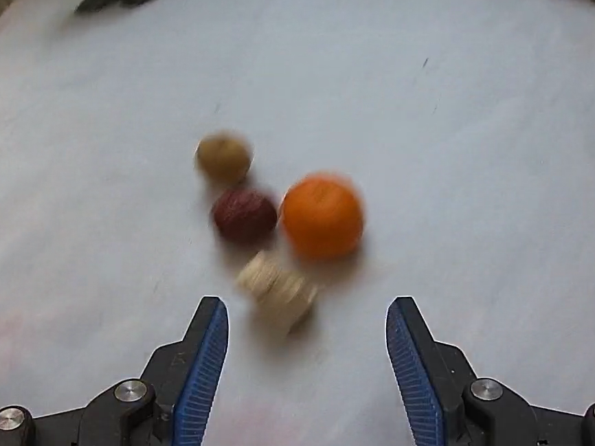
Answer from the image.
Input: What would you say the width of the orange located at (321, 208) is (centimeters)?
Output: About 3 centimeters across.
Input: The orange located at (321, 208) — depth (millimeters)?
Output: 149 millimeters.
